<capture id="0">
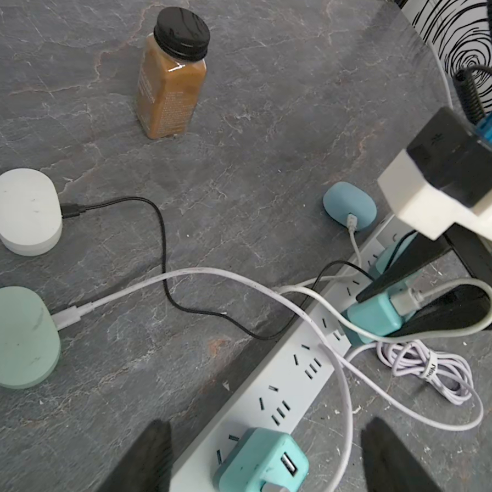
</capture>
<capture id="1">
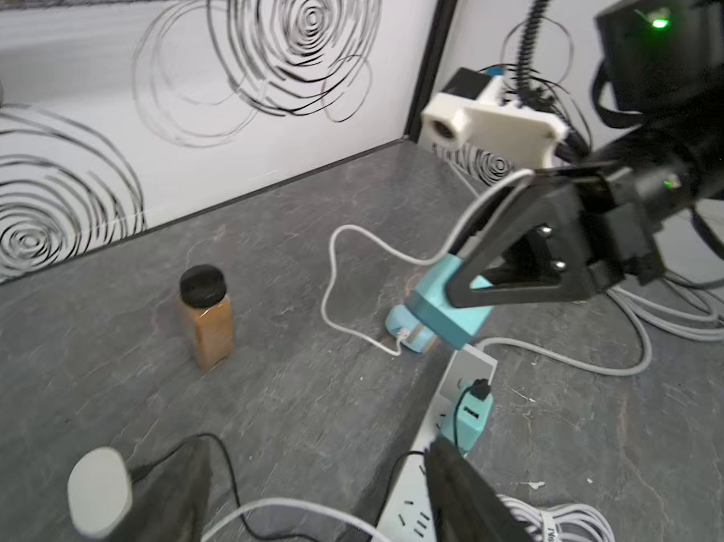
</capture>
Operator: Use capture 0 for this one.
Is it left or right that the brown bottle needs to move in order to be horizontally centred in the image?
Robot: Right
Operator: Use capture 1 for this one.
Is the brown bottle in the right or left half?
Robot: Left
